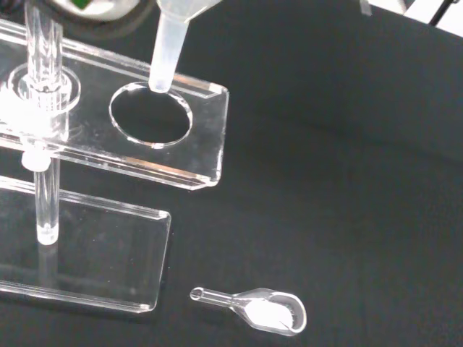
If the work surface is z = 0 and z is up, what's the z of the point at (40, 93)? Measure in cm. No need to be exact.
19cm.

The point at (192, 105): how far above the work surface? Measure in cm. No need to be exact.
19cm.

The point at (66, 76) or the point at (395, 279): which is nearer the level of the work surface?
The point at (395, 279).

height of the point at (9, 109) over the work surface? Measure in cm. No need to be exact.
18cm.

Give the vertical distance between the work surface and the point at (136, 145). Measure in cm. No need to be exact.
19cm.

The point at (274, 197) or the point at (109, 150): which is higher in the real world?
The point at (109, 150).

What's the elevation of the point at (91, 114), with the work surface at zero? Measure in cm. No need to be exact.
19cm.

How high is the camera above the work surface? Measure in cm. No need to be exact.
37cm.

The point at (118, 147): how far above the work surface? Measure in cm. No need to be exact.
18cm.

